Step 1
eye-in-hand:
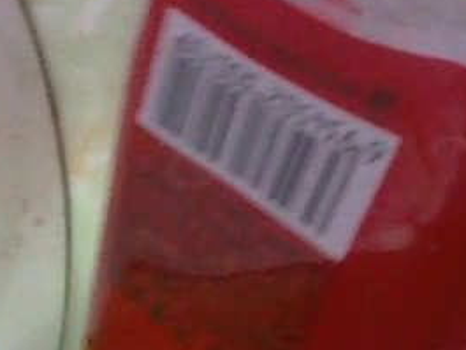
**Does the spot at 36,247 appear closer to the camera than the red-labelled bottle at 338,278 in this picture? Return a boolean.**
false

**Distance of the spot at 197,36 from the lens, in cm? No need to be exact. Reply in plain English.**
6 cm from the camera.

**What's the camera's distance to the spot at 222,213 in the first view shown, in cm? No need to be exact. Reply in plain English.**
The spot at 222,213 in the first view shown sits about 6 cm away.

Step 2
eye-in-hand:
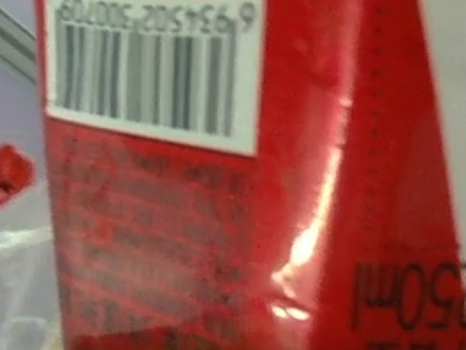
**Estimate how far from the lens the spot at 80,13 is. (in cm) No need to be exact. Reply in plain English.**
Somewhere near 6 cm.

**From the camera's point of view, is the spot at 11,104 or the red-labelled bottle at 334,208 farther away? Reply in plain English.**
Farther: the spot at 11,104

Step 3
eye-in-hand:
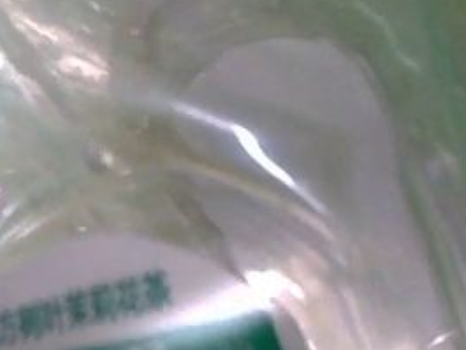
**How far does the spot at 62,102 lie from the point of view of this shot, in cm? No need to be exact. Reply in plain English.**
10 cm, roughly.

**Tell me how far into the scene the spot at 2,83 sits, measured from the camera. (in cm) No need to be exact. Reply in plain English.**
It's roughly 10 cm from the lens.

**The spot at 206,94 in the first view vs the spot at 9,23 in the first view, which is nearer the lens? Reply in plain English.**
The nearer one is the spot at 206,94 in the first view.

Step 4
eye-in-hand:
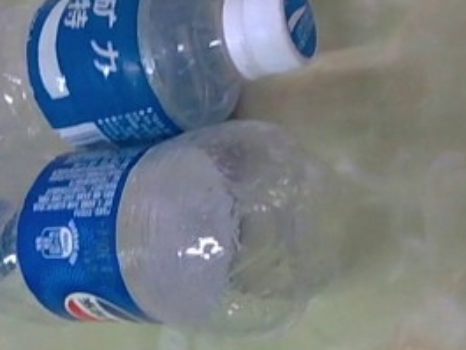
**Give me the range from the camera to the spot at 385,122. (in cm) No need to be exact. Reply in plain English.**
Close to 23 cm.

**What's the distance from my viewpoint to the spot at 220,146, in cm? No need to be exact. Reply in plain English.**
19 cm.

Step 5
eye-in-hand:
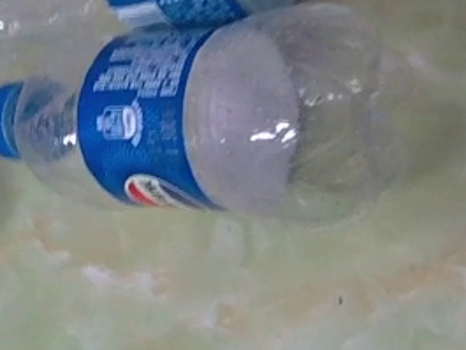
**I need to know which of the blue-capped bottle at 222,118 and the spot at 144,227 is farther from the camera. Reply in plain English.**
The spot at 144,227 is deeper.

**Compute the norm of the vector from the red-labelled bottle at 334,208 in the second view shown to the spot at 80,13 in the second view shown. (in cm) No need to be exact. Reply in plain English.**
Close to 3 cm.

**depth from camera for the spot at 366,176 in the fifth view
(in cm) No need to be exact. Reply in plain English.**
It's about 18 cm away.

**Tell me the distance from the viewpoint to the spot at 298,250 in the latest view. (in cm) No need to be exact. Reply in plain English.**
Close to 23 cm.

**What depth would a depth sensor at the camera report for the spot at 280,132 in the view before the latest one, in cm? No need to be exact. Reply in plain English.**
Roughly 20 cm.

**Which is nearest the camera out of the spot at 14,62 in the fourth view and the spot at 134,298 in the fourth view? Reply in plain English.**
Pretty sure it's the spot at 134,298 in the fourth view.

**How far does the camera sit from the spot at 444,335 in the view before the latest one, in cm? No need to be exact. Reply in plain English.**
Estimated at 20 cm.

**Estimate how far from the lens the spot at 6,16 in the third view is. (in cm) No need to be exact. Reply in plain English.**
Around 9 cm.

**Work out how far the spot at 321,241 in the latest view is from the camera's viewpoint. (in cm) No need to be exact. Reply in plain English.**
That's 22 cm.

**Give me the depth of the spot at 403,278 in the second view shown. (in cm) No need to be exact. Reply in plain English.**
The depth is 5 cm.

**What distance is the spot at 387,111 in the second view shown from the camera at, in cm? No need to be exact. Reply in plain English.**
Somewhere near 5 cm.

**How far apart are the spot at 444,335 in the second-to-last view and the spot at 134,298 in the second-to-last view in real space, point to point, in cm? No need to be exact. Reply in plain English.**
roughly 9 cm

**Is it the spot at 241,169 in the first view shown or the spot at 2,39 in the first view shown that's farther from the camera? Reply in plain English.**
The spot at 2,39 in the first view shown, by depth.

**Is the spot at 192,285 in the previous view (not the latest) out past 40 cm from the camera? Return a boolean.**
false

